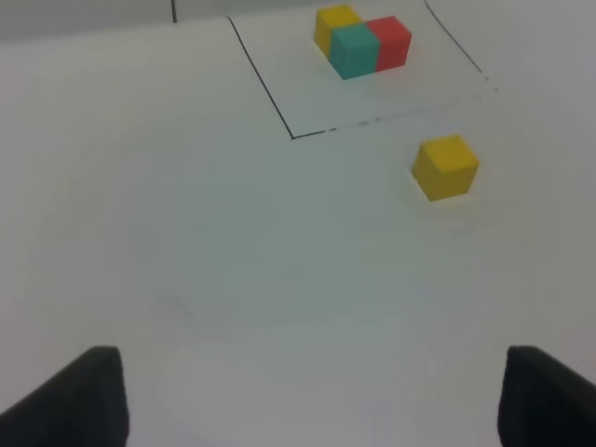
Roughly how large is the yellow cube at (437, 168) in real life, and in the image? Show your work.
Actual size ≈ 5.9 cm
Endpoints: (414, 174), (477, 159)
Size in the image = √((477 − 414)² + (174 − 159)²) = 65 px
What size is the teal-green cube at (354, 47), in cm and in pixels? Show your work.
Actual size ≈ 5.5 cm
Endpoints: (354, 24), (354, 76)
Size in the image = 76 − 24 = 52 px
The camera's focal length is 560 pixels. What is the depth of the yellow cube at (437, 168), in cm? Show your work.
Distance = focal length × actual size / size in the image = 560 × 5.9 / 65 = 50.8 cm
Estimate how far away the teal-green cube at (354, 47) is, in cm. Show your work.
Distance = focal length × actual size / size in the image = 560 × 5.5 / 52 = 59.2 cm
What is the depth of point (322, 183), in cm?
52.5
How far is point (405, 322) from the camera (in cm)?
43.9
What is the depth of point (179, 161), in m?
0.53
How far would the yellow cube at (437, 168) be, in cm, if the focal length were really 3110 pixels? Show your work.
Distance = focal length × actual size / size in the image = 3110 × 5.9 / 65 = 282.3 cm
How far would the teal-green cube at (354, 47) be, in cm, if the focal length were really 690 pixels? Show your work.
Distance = focal length × actual size / size in the image = 690 × 5.5 / 52 = 73.0 cm
